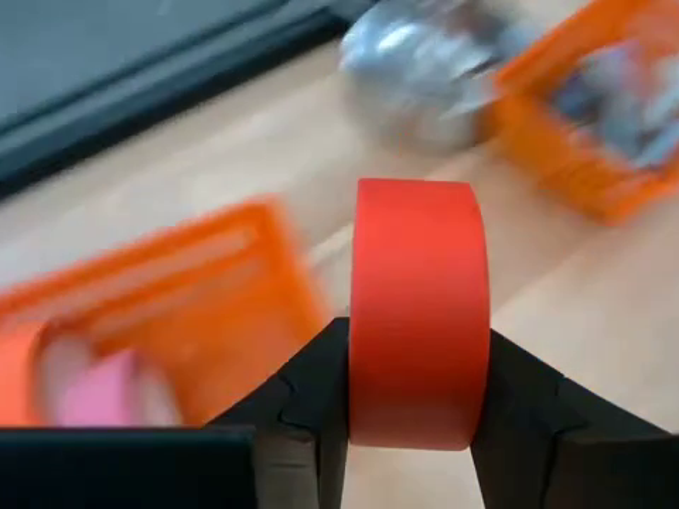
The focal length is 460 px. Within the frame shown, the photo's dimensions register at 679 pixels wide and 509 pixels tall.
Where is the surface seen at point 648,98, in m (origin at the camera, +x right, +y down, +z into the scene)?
(0.198, -0.100, 0.283)

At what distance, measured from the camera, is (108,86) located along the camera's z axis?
0.34 m

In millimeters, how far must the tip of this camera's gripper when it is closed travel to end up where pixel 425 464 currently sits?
132

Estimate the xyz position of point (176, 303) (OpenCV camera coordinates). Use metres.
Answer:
(-0.088, 0.027, 0.252)

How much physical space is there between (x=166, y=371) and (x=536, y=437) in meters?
0.21

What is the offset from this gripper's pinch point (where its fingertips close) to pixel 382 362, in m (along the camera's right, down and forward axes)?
(-0.008, -0.001, -0.028)

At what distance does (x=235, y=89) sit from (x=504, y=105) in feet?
0.63

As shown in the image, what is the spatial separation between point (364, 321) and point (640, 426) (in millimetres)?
44

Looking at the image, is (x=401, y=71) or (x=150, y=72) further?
(x=150, y=72)

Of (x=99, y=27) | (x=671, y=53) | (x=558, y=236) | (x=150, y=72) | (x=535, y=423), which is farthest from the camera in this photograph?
(x=99, y=27)

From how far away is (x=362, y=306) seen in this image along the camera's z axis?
0.08 meters

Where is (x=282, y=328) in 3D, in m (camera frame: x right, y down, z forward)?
(-0.030, 0.039, 0.244)

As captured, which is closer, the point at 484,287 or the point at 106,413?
the point at 484,287

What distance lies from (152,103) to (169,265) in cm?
14.9

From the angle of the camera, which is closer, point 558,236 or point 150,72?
point 558,236

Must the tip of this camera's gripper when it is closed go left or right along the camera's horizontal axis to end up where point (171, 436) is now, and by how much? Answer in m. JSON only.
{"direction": "left", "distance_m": 0.028}

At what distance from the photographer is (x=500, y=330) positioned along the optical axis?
0.24m

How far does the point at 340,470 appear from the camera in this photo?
0.08 metres

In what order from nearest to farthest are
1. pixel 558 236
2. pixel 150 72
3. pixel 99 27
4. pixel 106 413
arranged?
pixel 106 413 < pixel 558 236 < pixel 150 72 < pixel 99 27

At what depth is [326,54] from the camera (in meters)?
0.36

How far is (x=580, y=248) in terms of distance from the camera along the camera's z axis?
26.5 cm

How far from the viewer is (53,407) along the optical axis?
0.18 m

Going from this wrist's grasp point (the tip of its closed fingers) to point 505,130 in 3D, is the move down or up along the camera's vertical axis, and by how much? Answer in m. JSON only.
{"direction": "up", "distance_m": 0.093}

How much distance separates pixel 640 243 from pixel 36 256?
1.176ft

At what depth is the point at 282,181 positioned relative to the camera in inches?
11.68

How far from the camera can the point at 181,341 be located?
0.24 metres

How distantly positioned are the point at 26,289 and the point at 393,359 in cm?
18.6
